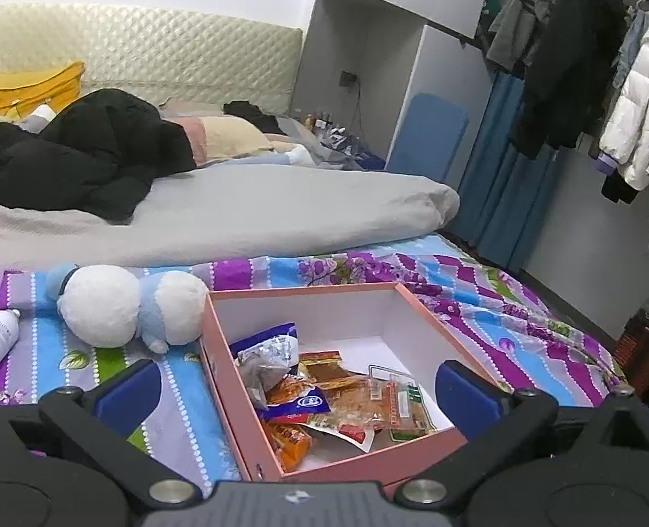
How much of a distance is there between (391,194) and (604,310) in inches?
68.66

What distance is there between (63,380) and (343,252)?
2.311 ft

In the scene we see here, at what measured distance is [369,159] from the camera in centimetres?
222.5

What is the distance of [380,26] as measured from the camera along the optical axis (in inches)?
83.44

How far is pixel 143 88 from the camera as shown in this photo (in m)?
1.73

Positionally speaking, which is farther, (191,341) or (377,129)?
(377,129)

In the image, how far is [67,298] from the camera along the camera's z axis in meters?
0.54

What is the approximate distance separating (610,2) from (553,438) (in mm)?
1884

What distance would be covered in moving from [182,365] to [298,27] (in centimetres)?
205.8

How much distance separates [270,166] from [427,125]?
1.11 m

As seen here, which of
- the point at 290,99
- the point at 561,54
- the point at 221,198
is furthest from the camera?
the point at 290,99

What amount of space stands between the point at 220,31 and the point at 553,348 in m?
1.90

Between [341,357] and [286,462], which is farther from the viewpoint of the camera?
[341,357]

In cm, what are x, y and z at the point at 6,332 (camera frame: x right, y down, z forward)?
(-45.7, 10.0, 48.9)

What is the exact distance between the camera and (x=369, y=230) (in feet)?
3.54

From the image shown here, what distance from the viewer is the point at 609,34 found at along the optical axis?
1.26 meters

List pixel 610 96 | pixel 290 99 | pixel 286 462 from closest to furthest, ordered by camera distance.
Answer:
pixel 286 462 → pixel 610 96 → pixel 290 99

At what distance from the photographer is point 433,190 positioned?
131.8 centimetres

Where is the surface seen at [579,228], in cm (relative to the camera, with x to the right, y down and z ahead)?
(151.7, -21.0, 221.7)

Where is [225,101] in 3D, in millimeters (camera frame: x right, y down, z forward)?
(-484, -811, 1996)

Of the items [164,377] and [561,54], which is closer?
[164,377]

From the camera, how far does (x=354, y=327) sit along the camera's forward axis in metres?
0.74

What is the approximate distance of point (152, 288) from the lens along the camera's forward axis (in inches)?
23.26
